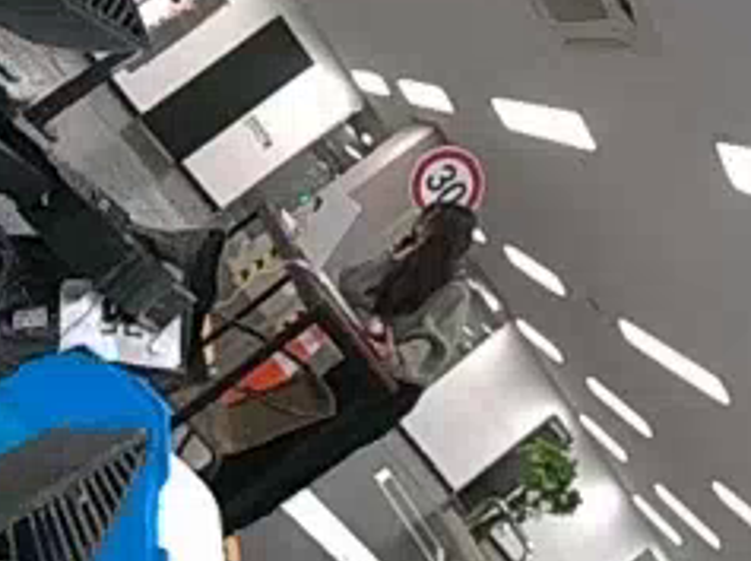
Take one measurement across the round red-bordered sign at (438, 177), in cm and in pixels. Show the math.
Real span ≈ 38.7 cm
Edge pixels: (413, 177), (483, 177)
Span in the image = 483 − 413 = 70 px
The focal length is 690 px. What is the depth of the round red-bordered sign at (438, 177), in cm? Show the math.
Distance = focal length × real span / span in the image = 690 × 38.7 / 70 = 381.5 cm
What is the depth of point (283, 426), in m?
2.050
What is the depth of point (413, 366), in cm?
212.5
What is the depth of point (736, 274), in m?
3.607
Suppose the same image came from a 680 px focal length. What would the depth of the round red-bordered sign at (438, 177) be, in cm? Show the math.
Distance = focal length × real span / span in the image = 680 × 38.7 / 70 = 375.9 cm
